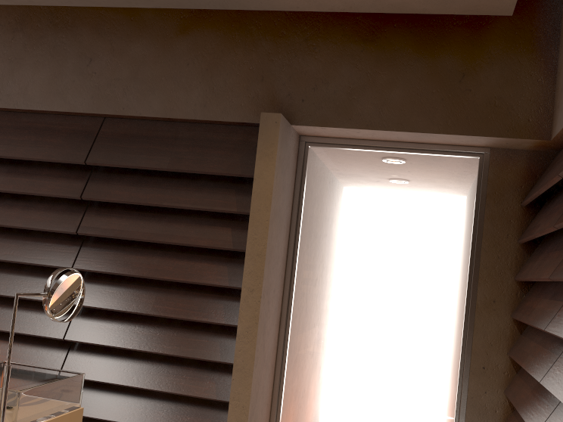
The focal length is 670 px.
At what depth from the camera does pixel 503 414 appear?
11.0ft

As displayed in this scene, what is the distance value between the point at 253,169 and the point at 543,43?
1526mm

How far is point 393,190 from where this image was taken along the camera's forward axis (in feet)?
11.8

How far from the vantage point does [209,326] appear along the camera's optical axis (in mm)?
3458

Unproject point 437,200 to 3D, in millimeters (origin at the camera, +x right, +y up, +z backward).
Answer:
(820, 57, -3547)

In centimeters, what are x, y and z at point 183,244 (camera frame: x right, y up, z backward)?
(-50, -17, -344)

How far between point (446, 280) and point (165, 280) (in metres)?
1.46

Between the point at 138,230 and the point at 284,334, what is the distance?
37.7 inches

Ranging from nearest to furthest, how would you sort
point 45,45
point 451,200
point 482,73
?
point 482,73 < point 451,200 < point 45,45

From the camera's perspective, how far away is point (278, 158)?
324 cm

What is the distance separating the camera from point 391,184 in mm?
3605

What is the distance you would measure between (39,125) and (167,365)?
155 cm

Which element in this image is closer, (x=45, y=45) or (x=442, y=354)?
(x=442, y=354)

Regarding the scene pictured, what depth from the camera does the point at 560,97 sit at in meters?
3.06

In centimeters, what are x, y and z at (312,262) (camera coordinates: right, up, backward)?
(17, -28, -365)

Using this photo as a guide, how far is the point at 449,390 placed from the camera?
343 centimetres

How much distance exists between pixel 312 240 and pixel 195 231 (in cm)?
64

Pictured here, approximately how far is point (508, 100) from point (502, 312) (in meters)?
1.06

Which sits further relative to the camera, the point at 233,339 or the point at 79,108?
the point at 79,108

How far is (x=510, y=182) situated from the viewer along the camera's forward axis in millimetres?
3452

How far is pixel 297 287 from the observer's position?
12.0 feet

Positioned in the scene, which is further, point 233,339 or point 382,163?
point 382,163

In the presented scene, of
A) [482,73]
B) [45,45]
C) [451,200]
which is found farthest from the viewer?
[45,45]
